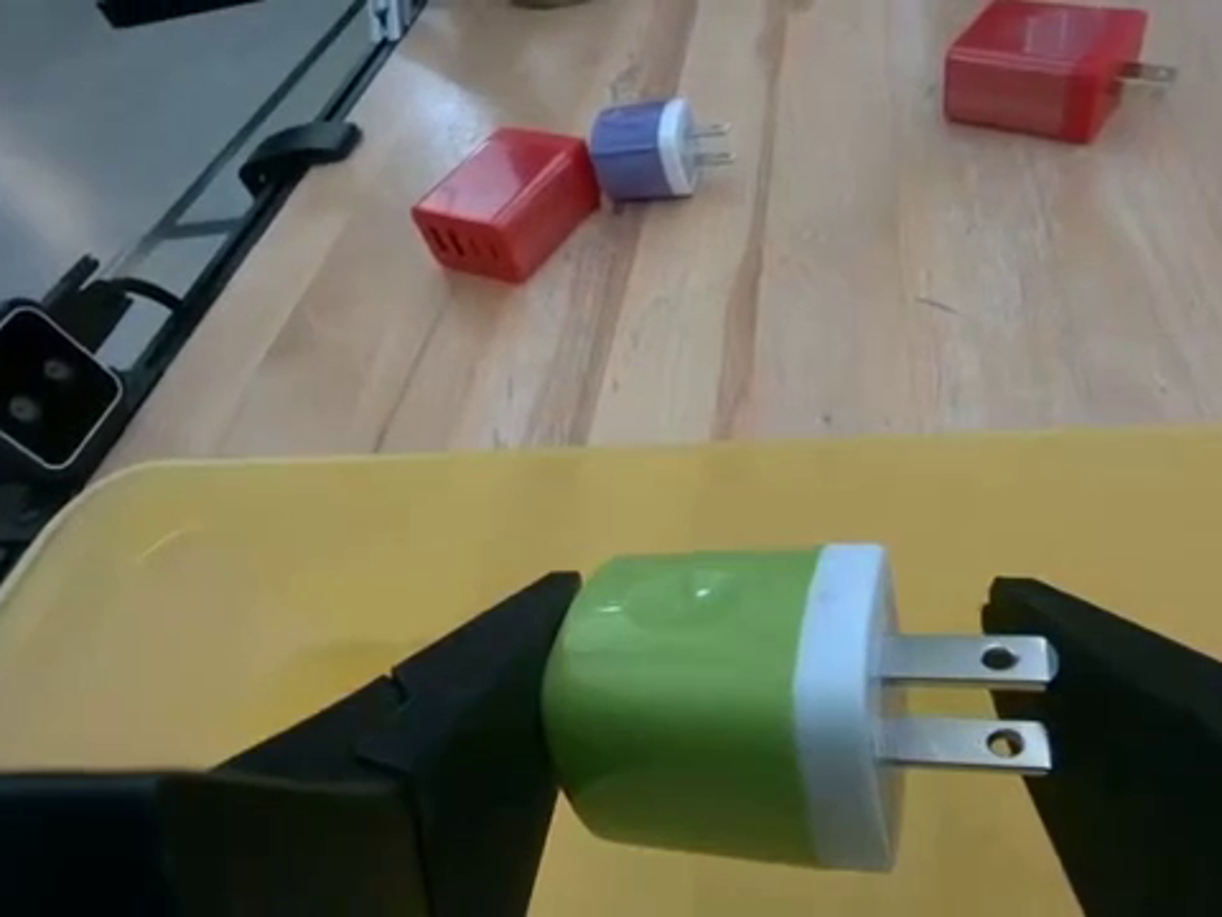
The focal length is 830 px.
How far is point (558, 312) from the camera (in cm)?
28.6
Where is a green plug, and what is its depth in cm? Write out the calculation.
Position in the image: (721, 701)
Endpoints: (785, 863), (809, 548)
Apparent size = sqrt((809 - 785)^2 + (863 - 548)^2) = 316 px
Physical size ≈ 3.3 cm
Depth = focal length * physical size / apparent size = 830 * 3.3 / 316 = 8.7 cm
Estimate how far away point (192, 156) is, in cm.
242.5
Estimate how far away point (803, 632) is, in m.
0.08
